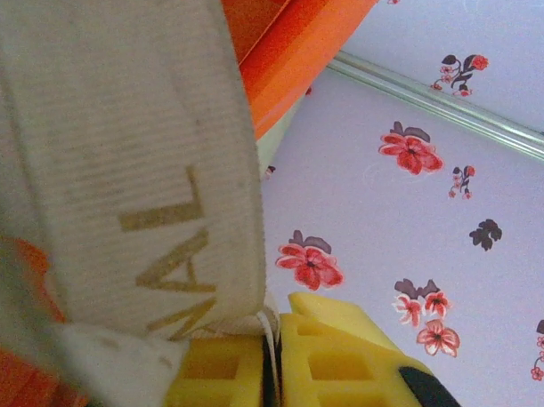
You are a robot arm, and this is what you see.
Q: Which is nearer to us in this shot, pixel (529, 80) or the ribbon at (127, 164)?
A: ribbon at (127, 164)
Q: Of pixel (149, 347) and pixel (394, 268), which one is farther from the camera?
A: pixel (394, 268)
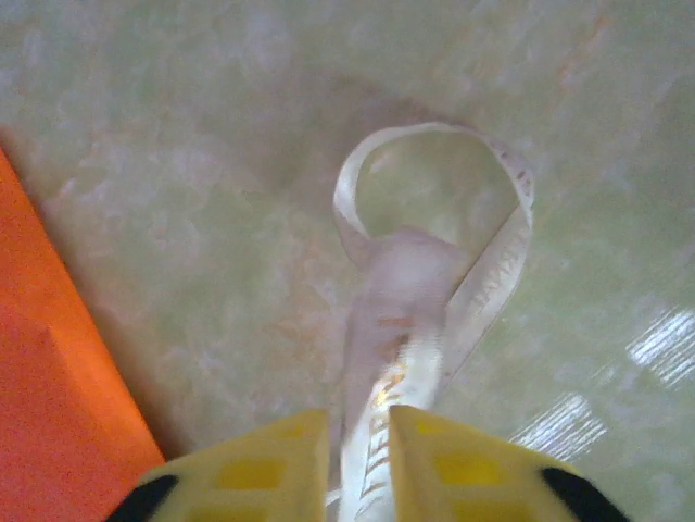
Q: Which is nearer to us in this shot, pixel (660, 115) or pixel (184, 129)?
A: pixel (660, 115)
Q: Of pixel (618, 412) and pixel (256, 462), which one is farther from the camera?
A: pixel (618, 412)
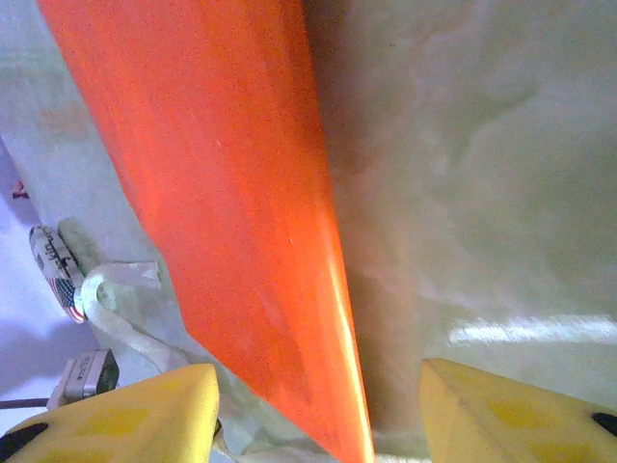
Q: Which is nearer to us in this shot, pixel (557, 218) or the orange paper at (222, 193)?
A: pixel (557, 218)
Q: Of pixel (43, 229) and pixel (314, 18), which one is farther from the camera?
A: pixel (43, 229)
